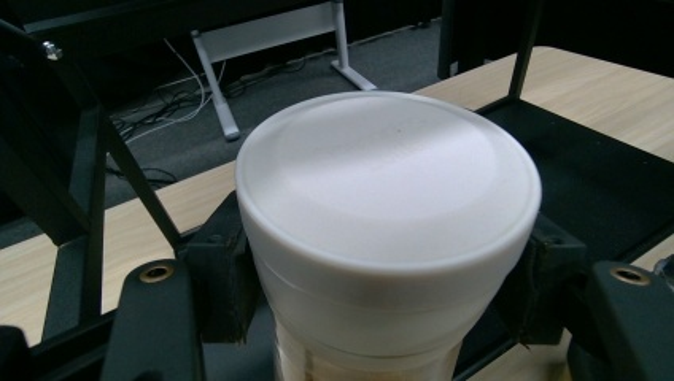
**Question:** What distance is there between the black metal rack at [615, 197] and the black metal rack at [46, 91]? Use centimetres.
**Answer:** 180.5 centimeters or so.

